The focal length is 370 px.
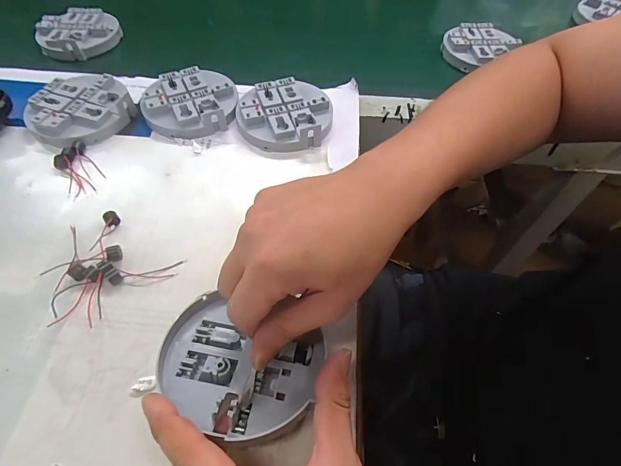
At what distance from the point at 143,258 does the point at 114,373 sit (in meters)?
0.091

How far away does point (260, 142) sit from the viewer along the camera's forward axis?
0.377m

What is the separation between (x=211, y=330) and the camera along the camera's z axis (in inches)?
10.12

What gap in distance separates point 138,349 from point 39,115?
27.3cm

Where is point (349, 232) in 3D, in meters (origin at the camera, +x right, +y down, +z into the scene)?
(0.021, 0.000, 0.199)

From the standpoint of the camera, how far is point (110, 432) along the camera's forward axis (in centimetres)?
23.8

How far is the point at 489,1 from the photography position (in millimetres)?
733

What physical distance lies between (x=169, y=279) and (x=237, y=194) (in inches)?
4.07

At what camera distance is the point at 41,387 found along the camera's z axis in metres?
0.251

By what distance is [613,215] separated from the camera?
1045mm

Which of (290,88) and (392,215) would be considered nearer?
(392,215)

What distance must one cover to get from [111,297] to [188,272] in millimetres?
59

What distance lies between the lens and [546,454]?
322 millimetres

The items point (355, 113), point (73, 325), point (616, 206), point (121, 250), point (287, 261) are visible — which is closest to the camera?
point (287, 261)

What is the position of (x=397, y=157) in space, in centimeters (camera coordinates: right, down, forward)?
(5.4, -4.7, 22.8)

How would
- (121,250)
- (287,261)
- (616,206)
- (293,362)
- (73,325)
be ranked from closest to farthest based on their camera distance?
(287,261) < (293,362) < (73,325) < (121,250) < (616,206)

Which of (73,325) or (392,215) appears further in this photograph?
(73,325)

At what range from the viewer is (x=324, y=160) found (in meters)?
0.376

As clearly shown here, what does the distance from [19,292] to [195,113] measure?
0.223 metres

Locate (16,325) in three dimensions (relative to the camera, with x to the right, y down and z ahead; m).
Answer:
(-0.218, 0.069, 0.276)

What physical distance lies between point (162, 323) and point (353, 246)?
0.548 ft

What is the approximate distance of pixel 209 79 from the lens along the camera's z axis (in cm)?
41.4

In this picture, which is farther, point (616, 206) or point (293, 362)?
point (616, 206)
